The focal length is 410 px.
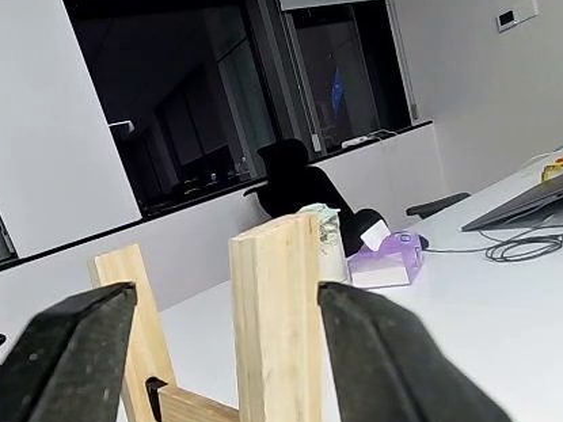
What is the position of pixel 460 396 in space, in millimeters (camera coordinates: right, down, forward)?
(26, 27, 59)

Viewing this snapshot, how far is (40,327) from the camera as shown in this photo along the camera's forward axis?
6.7 centimetres

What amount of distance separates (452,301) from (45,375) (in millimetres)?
598

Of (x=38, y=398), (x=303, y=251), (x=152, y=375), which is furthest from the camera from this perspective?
(x=152, y=375)

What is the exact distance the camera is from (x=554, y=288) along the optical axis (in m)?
0.54

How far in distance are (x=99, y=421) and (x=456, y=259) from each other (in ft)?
2.47

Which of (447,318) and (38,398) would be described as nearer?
(38,398)

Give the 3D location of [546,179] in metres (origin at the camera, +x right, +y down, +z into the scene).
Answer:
(0.619, -0.066, 1.065)

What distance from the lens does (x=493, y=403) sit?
59 millimetres

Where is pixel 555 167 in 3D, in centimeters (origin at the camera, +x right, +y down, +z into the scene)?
(63.8, -9.4, 106.6)

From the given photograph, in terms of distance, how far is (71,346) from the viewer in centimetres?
6.3

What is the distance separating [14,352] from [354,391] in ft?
0.20

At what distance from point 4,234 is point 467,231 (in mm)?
1394

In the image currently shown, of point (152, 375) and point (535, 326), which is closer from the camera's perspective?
point (152, 375)

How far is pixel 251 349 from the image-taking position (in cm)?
16.0

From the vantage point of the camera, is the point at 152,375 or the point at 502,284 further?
the point at 502,284

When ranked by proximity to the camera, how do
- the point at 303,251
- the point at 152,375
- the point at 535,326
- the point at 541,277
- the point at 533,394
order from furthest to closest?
the point at 541,277 > the point at 535,326 > the point at 533,394 > the point at 152,375 > the point at 303,251

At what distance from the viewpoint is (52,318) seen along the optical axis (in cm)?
6.9

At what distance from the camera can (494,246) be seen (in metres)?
0.76

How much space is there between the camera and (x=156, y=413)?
0.808 feet

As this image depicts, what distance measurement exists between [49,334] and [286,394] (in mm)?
123

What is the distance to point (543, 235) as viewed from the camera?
2.384 ft
